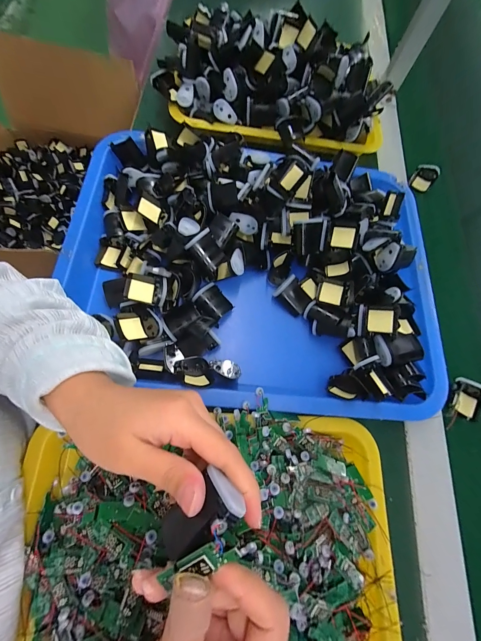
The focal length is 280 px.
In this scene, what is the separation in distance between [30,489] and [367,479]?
0.31 m

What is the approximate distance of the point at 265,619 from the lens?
0.418 ft

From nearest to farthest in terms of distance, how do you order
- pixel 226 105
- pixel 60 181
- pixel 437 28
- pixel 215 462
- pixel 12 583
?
pixel 215 462 < pixel 12 583 < pixel 226 105 < pixel 437 28 < pixel 60 181

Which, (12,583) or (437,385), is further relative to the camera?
(437,385)

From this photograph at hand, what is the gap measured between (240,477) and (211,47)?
1.729 ft

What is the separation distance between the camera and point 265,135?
41.3cm

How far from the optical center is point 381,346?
317 millimetres

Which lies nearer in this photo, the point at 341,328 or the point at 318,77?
the point at 341,328

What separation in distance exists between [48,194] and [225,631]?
3.098ft

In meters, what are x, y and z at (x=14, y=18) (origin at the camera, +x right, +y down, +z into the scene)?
(-1.309, -1.749, 1.618)

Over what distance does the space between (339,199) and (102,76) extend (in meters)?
0.85

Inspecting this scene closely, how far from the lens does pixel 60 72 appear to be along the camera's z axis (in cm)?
78.4

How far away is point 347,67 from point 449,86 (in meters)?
0.22

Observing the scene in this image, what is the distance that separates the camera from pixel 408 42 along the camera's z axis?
0.46 m

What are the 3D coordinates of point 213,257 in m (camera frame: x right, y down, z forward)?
(-0.031, -0.071, 0.317)

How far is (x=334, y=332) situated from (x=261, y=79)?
1.233 ft

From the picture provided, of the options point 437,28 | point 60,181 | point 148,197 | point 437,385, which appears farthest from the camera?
point 60,181

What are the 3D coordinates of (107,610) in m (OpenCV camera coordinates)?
(-0.094, 0.205, 0.197)

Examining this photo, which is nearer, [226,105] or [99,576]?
[99,576]

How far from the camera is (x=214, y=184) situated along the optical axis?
1.086 feet

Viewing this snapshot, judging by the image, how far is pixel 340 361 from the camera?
1.108 feet

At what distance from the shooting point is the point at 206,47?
15.54 inches

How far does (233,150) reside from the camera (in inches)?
13.49
